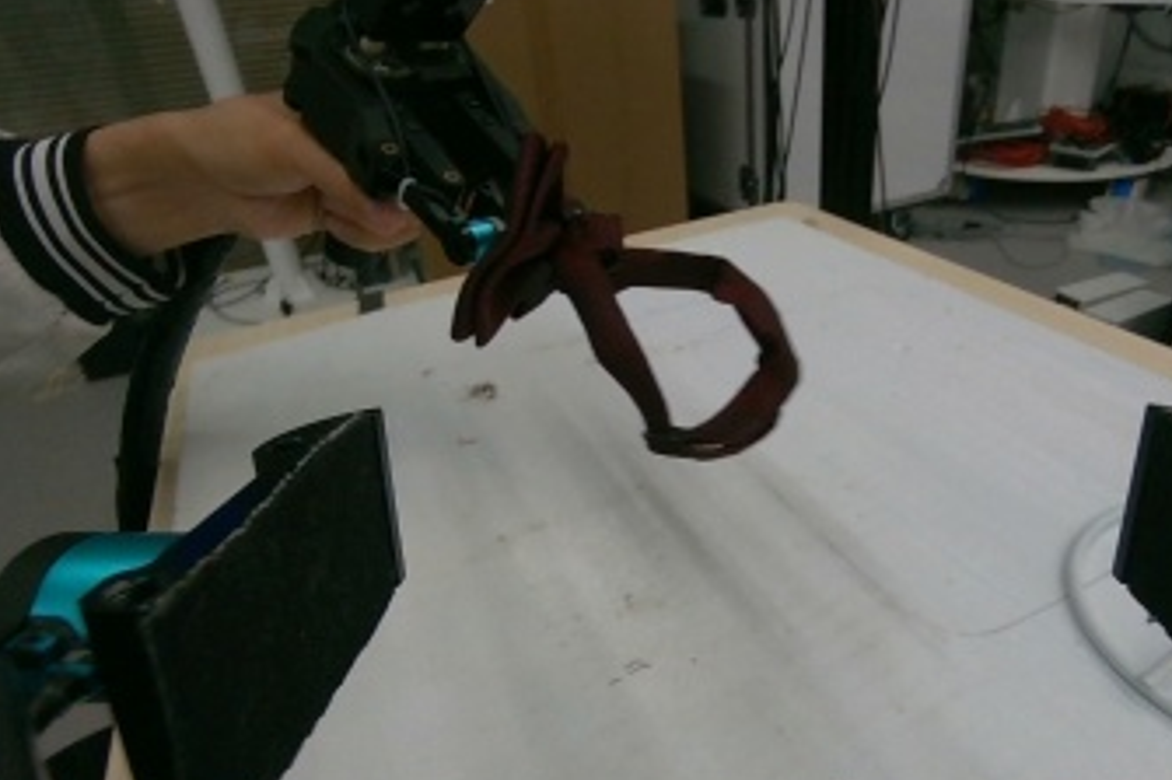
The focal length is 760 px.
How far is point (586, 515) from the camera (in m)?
0.359
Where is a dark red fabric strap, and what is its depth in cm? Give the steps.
Pixel: (558, 253)
Edges: (503, 239), (786, 400)
Span in the image = sqrt((786 - 503)^2 + (400 - 239)^2) = 326 px
Actual span: about 9.7 cm
Distance from the camera = focal length * actual span / span in the image = 760 * 9.7 / 326 = 22.6 cm
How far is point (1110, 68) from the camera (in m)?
3.040
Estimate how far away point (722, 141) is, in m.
2.434
